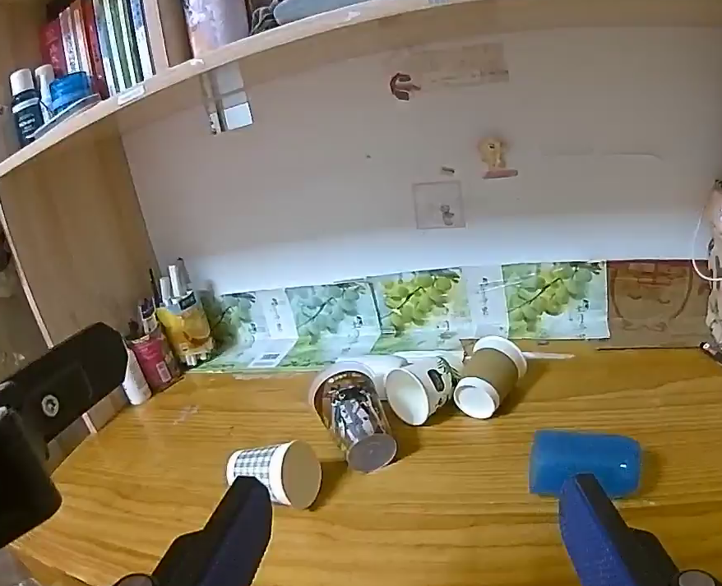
Q1. what depth is the point at (590, 329) at
1. 179 mm
2. 684 mm
3. 350 mm
A1. 2. 684 mm

Q2. Compare the depth of the point at (138, 205) and the point at (446, 2). Which is farther?
1. the point at (446, 2)
2. the point at (138, 205)
A2. 2. the point at (138, 205)

Q3. I need the actual distance from the point at (446, 2) to the point at (544, 174), not the on-screen one.
1. 361 mm
2. 200 mm
3. 653 mm
4. 111 mm
A3. 1. 361 mm

